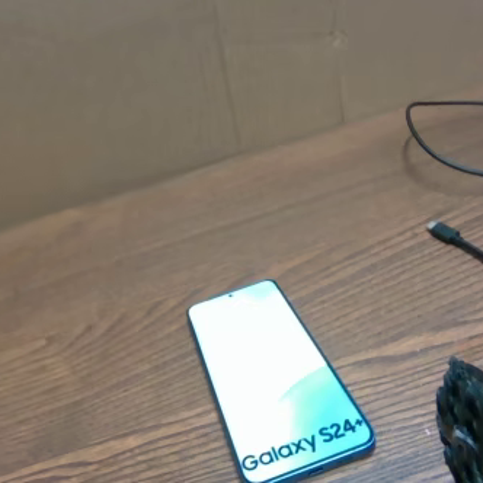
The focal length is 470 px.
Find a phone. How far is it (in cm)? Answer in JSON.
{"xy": [298, 431], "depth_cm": 26.1}
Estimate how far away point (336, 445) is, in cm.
24.8
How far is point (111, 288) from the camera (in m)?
0.441
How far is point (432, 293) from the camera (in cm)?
33.6
